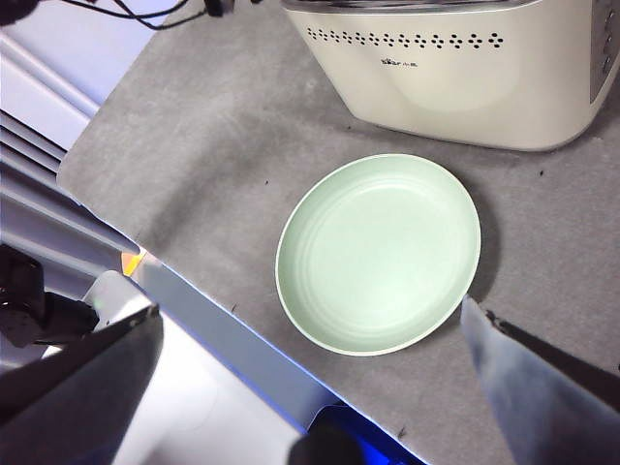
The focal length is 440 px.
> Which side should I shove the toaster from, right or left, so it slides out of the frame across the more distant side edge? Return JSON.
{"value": "right"}
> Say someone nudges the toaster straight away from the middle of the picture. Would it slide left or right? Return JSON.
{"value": "right"}
